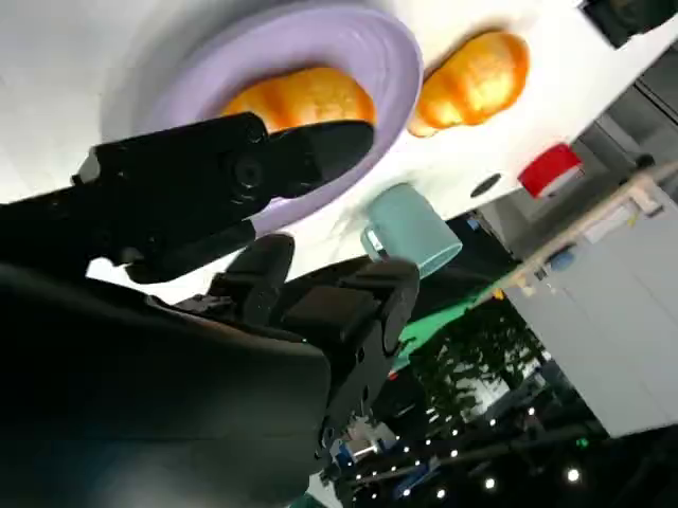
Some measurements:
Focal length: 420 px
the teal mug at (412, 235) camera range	0.45 meters.
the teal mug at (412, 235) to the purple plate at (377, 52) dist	0.23 meters.
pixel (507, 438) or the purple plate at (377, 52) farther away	Pixel (507, 438).
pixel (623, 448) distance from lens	3.84 meters.
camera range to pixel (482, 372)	4.07 meters.
